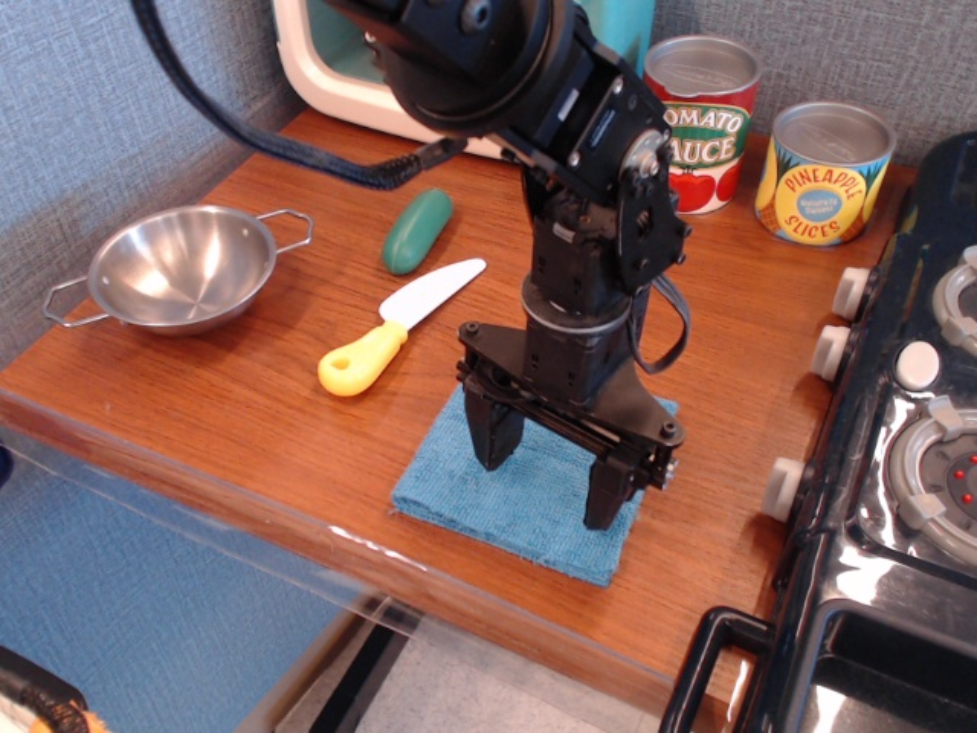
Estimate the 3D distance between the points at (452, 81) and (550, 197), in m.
0.107
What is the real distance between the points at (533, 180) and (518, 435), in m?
0.145
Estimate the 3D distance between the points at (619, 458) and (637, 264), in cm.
8.3
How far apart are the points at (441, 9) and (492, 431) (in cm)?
22.6
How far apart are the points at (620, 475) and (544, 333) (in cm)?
6.3
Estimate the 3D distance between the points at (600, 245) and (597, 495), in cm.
11.6
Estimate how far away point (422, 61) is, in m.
0.215
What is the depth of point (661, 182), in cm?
28.8
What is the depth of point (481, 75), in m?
0.206
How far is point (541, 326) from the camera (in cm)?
32.3
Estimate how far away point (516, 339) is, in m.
0.377
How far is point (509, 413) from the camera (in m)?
0.401
